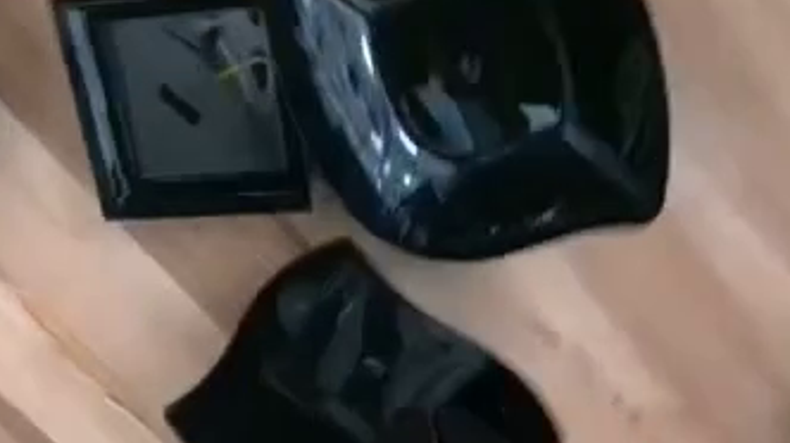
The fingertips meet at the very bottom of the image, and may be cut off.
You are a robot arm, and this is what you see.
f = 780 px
How far is the fingertip position from the small dish at (334, 379)? Roughly is fine. Use a full sentence.
The gap between the jaw tips and the small dish at (334, 379) is about 12 centimetres.
